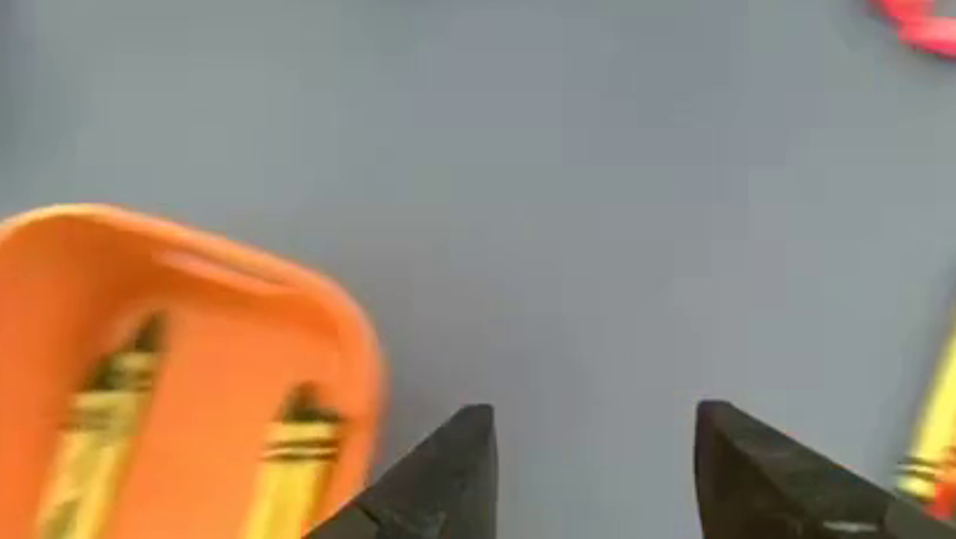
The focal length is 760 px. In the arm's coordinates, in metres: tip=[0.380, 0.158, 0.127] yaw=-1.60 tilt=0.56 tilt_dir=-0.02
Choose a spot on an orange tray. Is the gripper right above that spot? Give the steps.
Orange tray: at (12, 372)
Where the gripper would land: (561, 464)
Error right in the picture ≈ -0.147 m
Error up in the picture ≈ 0.023 m
Picture right, in the arm's axes = (cos(yaw), sin(yaw)) = (cos(-1.60), sin(-1.60)) = (-0.029, -1.000)
Picture up, in the arm's axes = (-sin(yaw), cos(yaw)) = (1.000, -0.029)
Move = error right × picture right + error up × picture up = -0.147 × (-0.029, -1.000) + 0.023 × (1.000, -0.029) = (0.027, 0.146) m
Target = tip + move = (0.380, 0.158) + (0.027, 0.146) = (0.407, 0.304) m
Length of the move = √(0.027² + 0.146²) = 0.148 m
Lined up (within 0.02 m)? 0.148 ≥ 0.02, so no
